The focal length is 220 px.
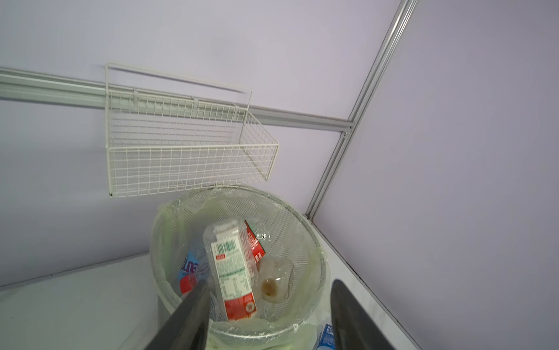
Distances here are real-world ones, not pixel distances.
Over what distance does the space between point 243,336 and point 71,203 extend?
1.418 ft

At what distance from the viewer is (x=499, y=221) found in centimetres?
53.4

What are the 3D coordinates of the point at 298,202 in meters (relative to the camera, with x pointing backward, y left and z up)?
(-0.895, -0.073, -0.101)

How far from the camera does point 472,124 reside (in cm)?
55.5

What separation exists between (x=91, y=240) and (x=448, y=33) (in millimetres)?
996

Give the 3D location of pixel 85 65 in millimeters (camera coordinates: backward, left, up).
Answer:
(-325, 301, 159)

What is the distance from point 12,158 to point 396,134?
875mm

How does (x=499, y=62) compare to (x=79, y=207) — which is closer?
(x=79, y=207)

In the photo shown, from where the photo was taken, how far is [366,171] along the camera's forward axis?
2.560ft

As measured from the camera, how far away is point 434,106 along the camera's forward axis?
0.61 meters

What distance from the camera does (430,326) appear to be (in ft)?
2.17

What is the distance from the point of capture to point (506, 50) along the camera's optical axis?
1.645 feet

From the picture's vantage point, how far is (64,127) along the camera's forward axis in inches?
13.92

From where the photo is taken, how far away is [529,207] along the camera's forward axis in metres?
0.50

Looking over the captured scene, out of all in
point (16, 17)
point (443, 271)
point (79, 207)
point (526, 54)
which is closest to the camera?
point (16, 17)

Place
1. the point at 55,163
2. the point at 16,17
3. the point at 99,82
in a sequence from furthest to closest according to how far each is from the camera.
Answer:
the point at 55,163 → the point at 99,82 → the point at 16,17

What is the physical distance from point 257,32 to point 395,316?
867 mm

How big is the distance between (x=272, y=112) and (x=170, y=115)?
0.799 feet

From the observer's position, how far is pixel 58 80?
1.031 feet

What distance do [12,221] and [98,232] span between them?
136 mm

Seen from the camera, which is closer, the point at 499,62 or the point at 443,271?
the point at 499,62

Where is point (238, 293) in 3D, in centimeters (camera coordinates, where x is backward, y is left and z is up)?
(-32.0, 6.0, -15.8)
